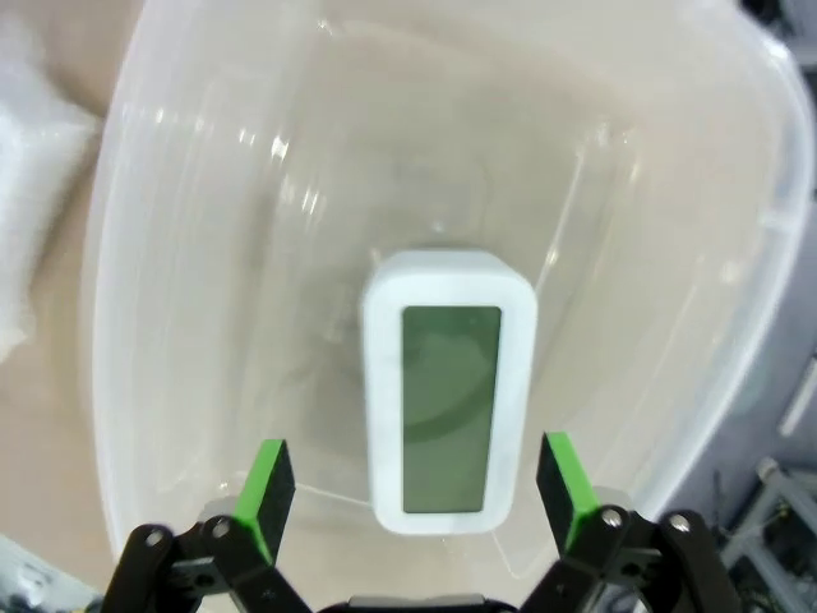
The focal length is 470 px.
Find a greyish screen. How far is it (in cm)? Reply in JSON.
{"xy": [449, 390], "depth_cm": 19.5}
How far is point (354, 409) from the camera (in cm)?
25.3
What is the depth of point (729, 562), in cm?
142.7
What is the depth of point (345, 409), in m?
0.25
